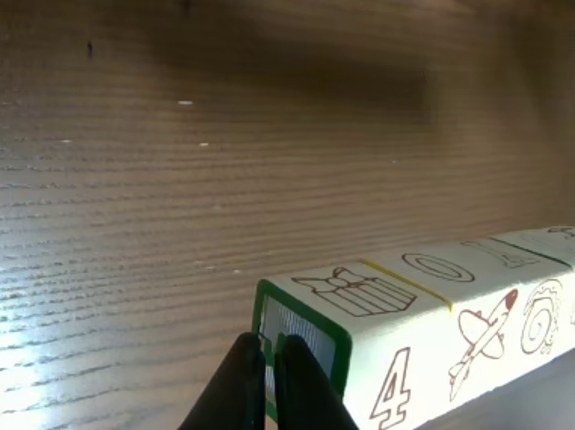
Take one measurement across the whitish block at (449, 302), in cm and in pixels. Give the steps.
Real size ~ 4.4 cm
Opposite edges: (436, 244), (472, 397)
Size in the image = sqrt((472 - 436)**2 + (397 - 244)**2) = 157 px
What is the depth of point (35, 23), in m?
0.149
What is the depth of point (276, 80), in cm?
20.2
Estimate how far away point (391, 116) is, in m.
0.244
